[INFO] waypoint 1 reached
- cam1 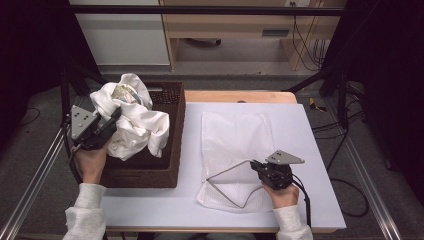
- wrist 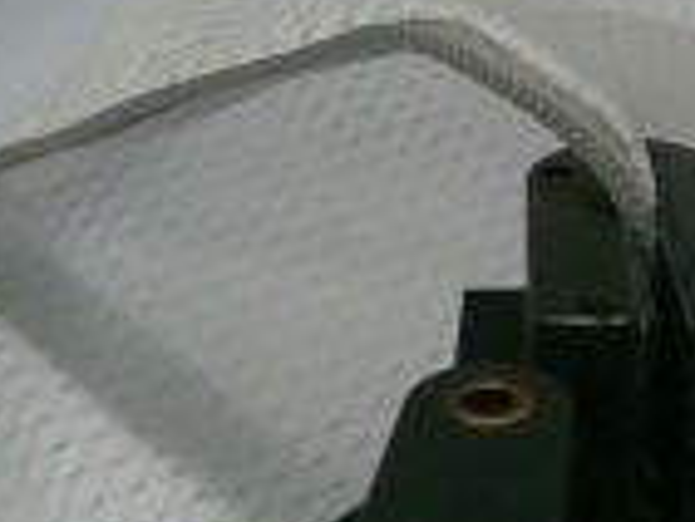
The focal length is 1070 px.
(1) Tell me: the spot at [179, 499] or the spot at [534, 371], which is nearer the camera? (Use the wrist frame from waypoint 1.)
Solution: Between the spot at [179, 499] and the spot at [534, 371], the one that comes first in depth is the spot at [534, 371].
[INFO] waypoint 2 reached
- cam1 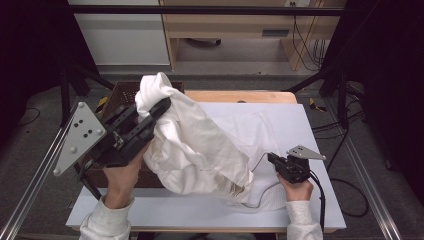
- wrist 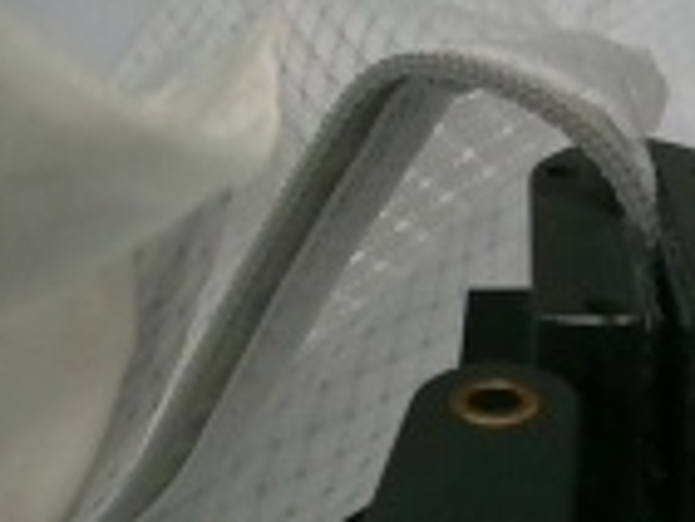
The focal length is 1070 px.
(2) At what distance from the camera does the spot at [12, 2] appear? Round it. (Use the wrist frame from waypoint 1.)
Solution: The spot at [12, 2] lies at roughly 11 inches from the camera.
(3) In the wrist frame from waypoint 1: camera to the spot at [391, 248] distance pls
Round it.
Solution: Relative to the camera, the spot at [391, 248] sits at a depth of 8 inches.
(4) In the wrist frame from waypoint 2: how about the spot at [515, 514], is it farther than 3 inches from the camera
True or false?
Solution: False
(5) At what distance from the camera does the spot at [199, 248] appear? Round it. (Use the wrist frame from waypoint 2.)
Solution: The camera sees the spot at [199, 248] at a depth of 9 inches.
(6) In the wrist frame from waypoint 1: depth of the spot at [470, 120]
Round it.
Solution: The depth of the spot at [470, 120] is 9 inches.
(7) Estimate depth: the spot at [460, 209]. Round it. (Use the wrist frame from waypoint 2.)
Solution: The spot at [460, 209] appears at a camera distance of 8 inches.
